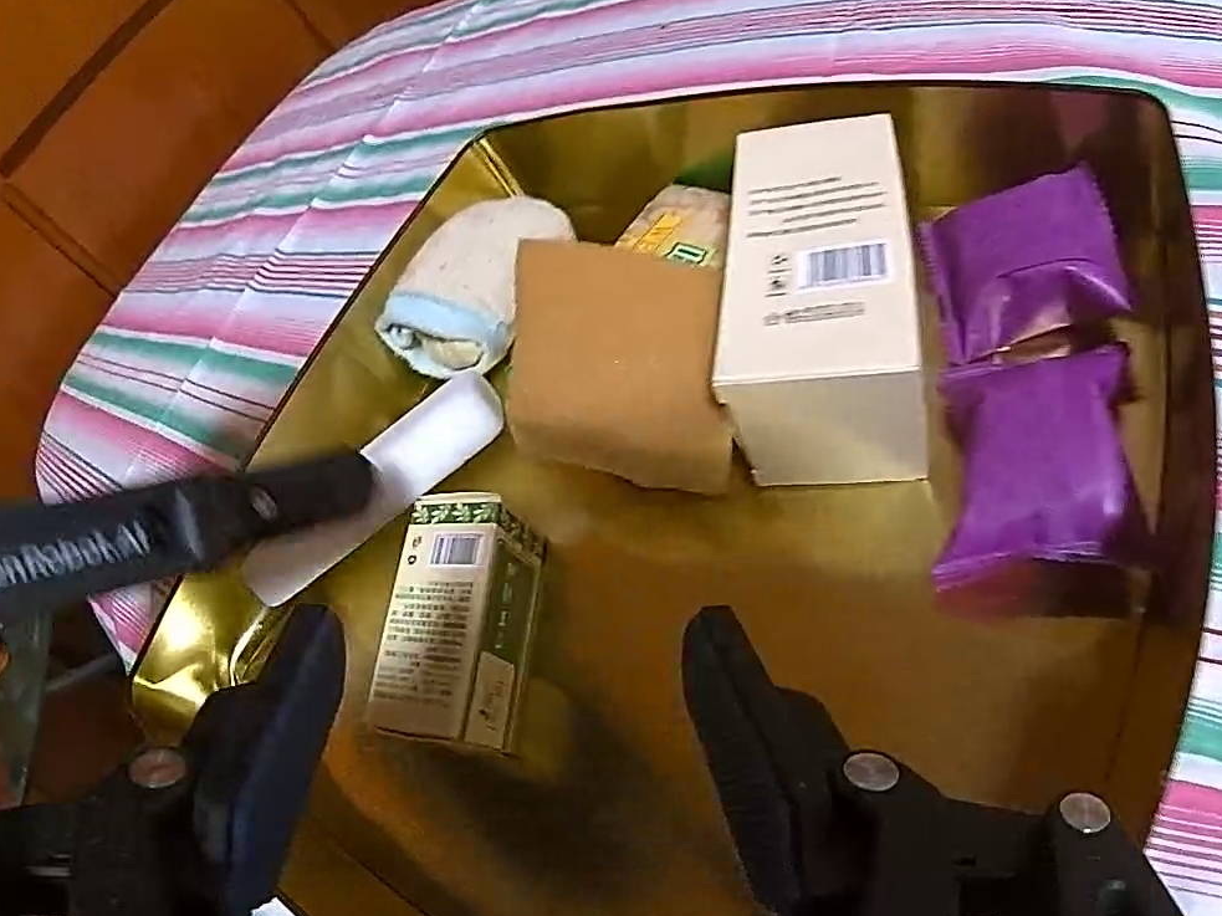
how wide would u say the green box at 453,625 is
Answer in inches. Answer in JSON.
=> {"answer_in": 1.7}
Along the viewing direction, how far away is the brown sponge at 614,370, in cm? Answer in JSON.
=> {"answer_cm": 19.8}
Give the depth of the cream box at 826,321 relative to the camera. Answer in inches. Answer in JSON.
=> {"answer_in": 6.5}
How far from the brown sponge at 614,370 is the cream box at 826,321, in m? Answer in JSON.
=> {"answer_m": 0.057}
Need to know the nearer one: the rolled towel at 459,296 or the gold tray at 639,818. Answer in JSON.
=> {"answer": "gold tray"}
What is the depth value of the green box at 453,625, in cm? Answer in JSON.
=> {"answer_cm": 19.7}
